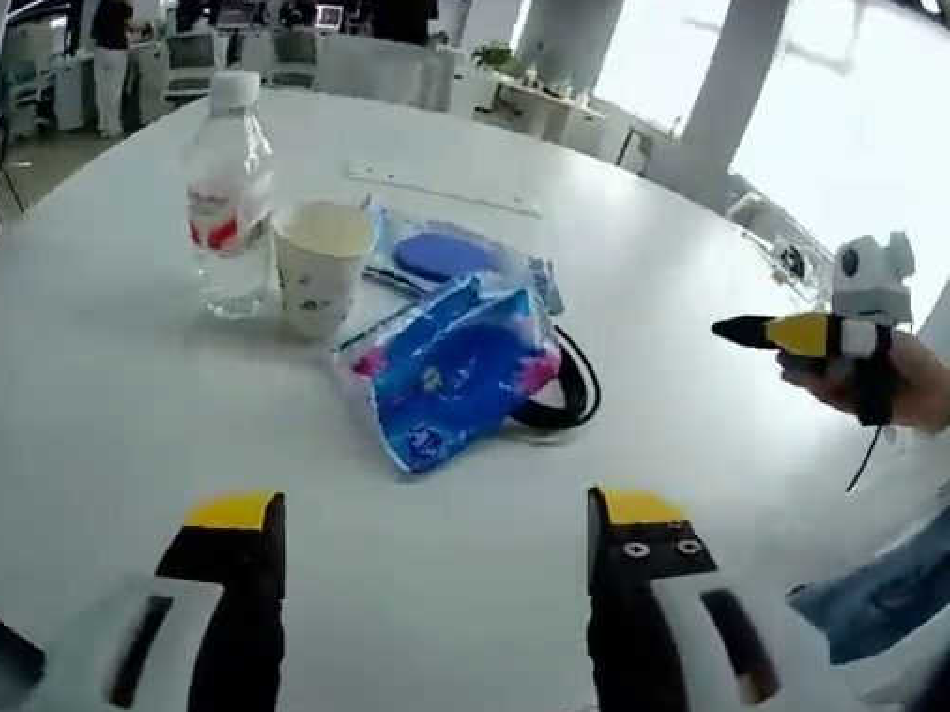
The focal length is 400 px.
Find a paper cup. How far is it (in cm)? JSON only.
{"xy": [321, 235], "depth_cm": 26.6}
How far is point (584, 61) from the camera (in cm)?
378.0
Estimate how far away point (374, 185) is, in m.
0.52
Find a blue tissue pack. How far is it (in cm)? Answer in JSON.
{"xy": [438, 372], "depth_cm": 25.5}
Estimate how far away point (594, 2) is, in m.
3.47
